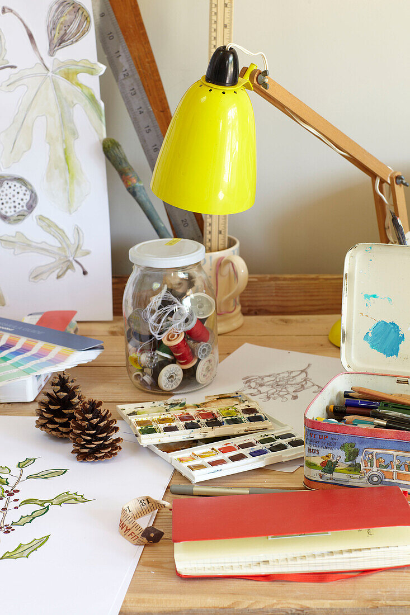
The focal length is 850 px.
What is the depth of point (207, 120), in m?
0.765
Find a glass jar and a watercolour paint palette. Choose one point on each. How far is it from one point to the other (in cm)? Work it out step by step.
Glass jar: pixel (169, 317), depth ≈ 86.7 cm
Watercolour paint palette: pixel (197, 419), depth ≈ 81.5 cm
Gap across the image ≈ 10.1 cm
Depth gap = 86.7 − 81.5 = 5.2 cm
Straight-line distance = √(gap across the image² + depth gap²) = √(10.1² + 5.2²) = 11.4 cm
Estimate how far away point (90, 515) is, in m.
0.705
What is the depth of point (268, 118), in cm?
105.3
